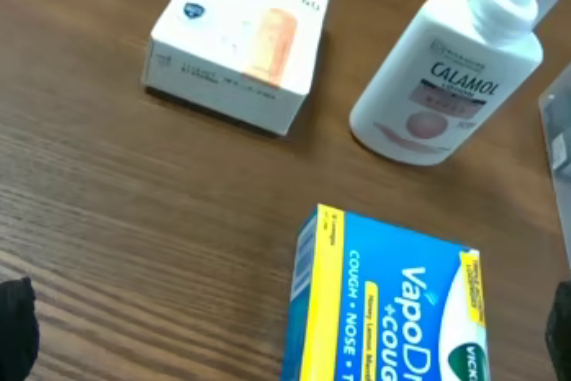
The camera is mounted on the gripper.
Along the approach axis only, how far from the fingertips to the blue-yellow Vapo box at (386, 326) in cm?
Ignoring sideways offset, the blue-yellow Vapo box at (386, 326) is ahead of the fingertips along the gripper's pointing direction by 7.8 cm.
Determine whether the Calamol bottle is within 33 cm of the end-effector fingertips. Reply YES or NO.
YES
To get my fingers lined up with the blue-yellow Vapo box at (386, 326), which way and how far do I move sideways in cm?
The arm's lateral step to align the jaws with the blue-yellow Vapo box at (386, 326) is 3.6 cm to the right.
How far forward, along the gripper's axis, is the white Hansaplast box at (234, 40) from the tips of the jaws in cm?
In the gripper's forward direction, the gap from the tips to the white Hansaplast box at (234, 40) measures 18.3 cm.
vertical offset, wrist-cam image, gripper line to the blue-yellow Vapo box at (386, 326)
(in cm)
On the wrist cam picture, the blue-yellow Vapo box at (386, 326) is away from where the fingers aim, vertically, by 8.9 cm down.
is it lined up with the white Hansaplast box at (234, 40) within 2 cm or not
Reply YES or NO.
NO
